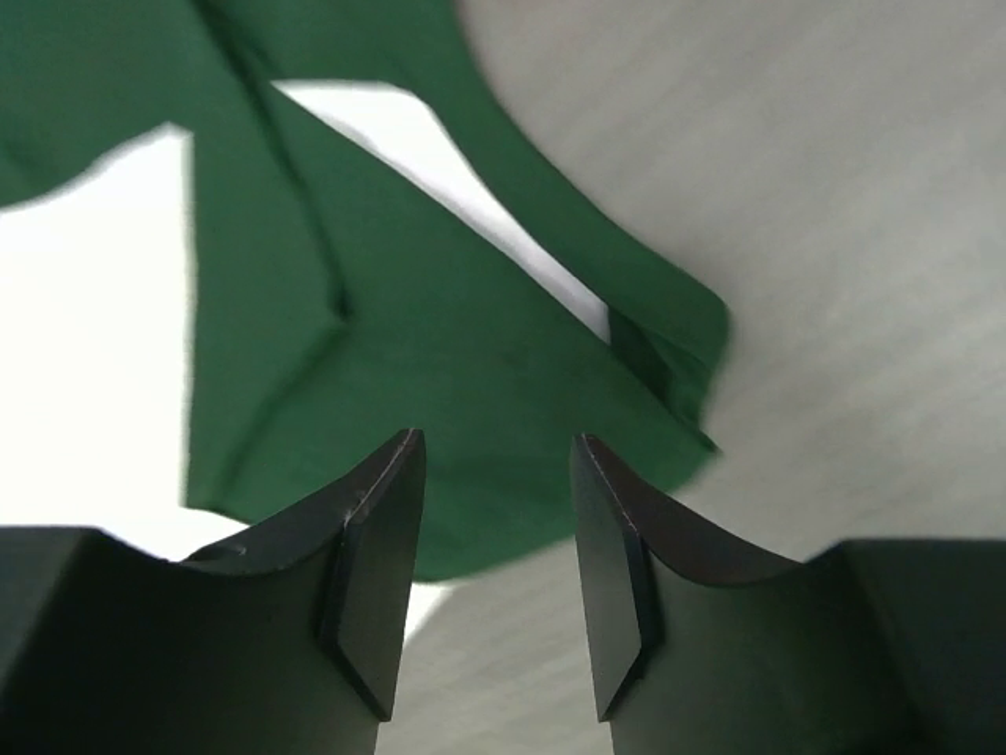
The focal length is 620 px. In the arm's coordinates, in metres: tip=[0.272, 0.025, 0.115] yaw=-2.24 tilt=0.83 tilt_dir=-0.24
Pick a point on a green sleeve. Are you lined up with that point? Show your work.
Green sleeve: at (393, 315)
Going straight down, the gripper lands at: (600, 395)
Error right in the picture ≈ -0.092 m
Error up in the picture ≈ 0.028 m
Picture right, in the arm's axes = (cos(yaw), sin(yaw)) = (cos(-2.24), sin(-2.24)) = (-0.620, -0.784)
Picture up, in the arm's axes = (-sin(yaw), cos(yaw)) = (0.784, -0.620)
Move = error right * picture right + error up * picture up = -0.092 * (-0.620, -0.784) + 0.028 * (0.784, -0.620) = (0.079, 0.055) m
New position = tip + move = (0.272, 0.025) + (0.079, 0.055) = (0.351, 0.080) m
Length of the move = sqrt(0.079^2 + 0.055^2) = 0.096 m
Lined up (within 0.02 m)? 0.096 >= 0.02, so no
